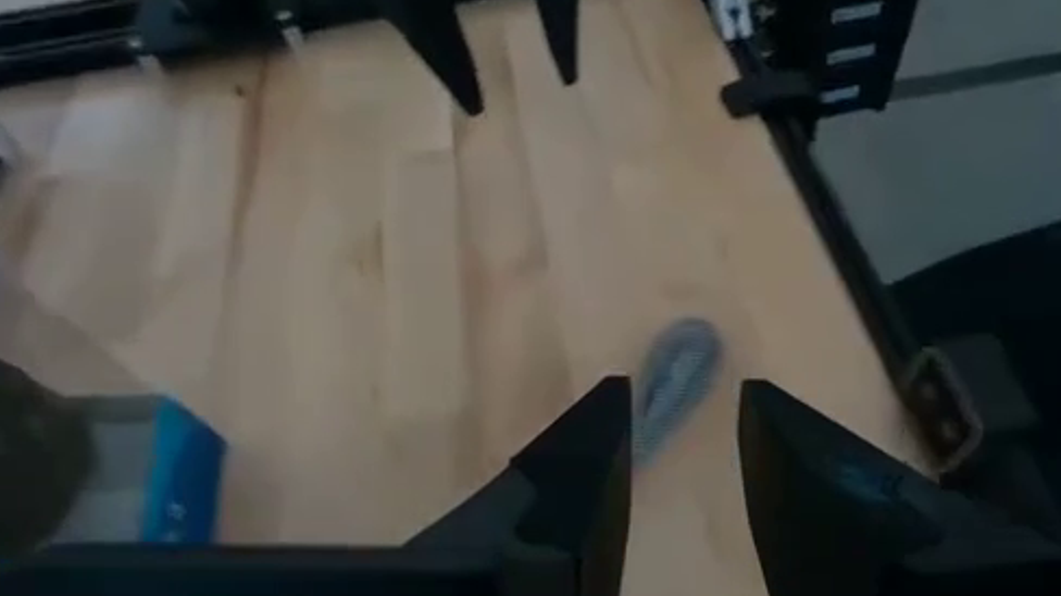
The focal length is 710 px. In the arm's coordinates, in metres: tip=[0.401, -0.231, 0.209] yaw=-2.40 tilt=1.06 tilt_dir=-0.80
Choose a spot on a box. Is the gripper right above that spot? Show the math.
Box: pixel (72, 455)
Going straight down, the gripper lands: below the picture
Error right in the picture ≈ -0.230 m
Error up in the picture ≈ 0.071 m
Picture right, in the arm's axes = (cos(yaw), sin(yaw)) = (cos(-2.40), sin(-2.40)) = (-0.737, -0.675)
Picture up, in the arm's axes = (-sin(yaw), cos(yaw)) = (0.675, -0.737)
Move = error right × picture right + error up × picture up = -0.230 × (-0.737, -0.675) + 0.071 × (0.675, -0.737) = (0.217, 0.103) m
New position = tip + move = (0.401, -0.231) + (0.217, 0.103) = (0.618, -0.128) m
Distance to move = √(0.217² + 0.103²) = 0.240 m
Lined up (within 0.02 m)? 0.240 ≥ 0.02, so no
